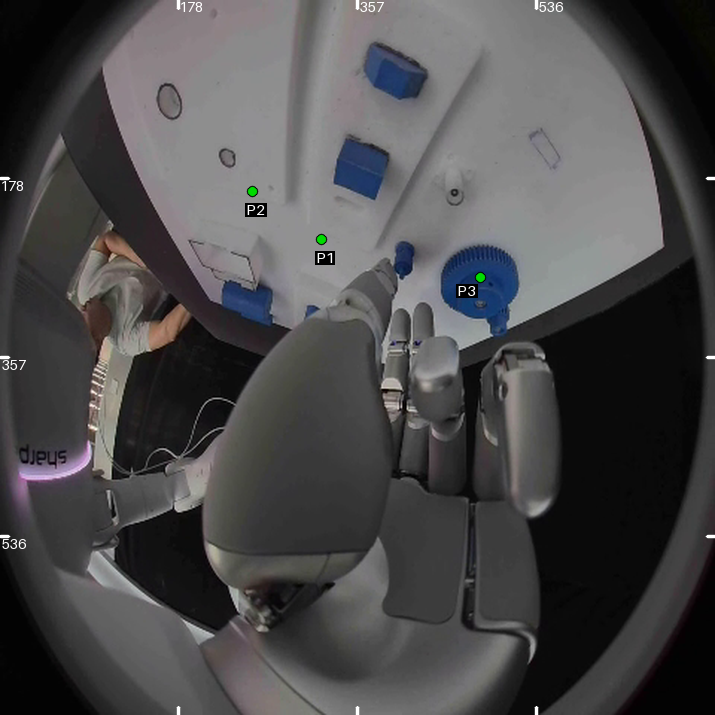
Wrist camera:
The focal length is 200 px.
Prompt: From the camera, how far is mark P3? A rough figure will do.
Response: 0.12 m.

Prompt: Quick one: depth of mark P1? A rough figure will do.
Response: 0.15 m.

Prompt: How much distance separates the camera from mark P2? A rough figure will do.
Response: 0.11 m.

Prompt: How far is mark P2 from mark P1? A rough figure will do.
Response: 0.06 m.

